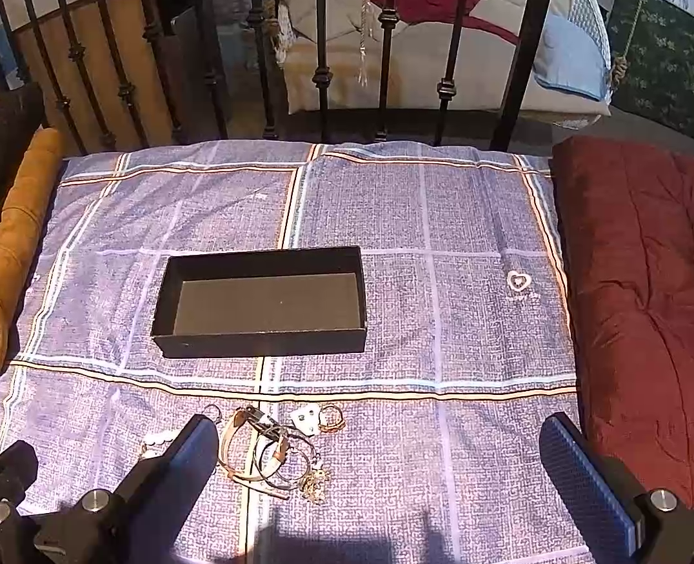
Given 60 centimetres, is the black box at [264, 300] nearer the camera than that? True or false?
true
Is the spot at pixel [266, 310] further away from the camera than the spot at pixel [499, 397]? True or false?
true
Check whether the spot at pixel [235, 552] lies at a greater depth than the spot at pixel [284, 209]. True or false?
false
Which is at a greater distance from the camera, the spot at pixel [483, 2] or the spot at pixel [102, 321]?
spot at pixel [483, 2]
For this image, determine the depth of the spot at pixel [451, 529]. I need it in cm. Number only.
25.3
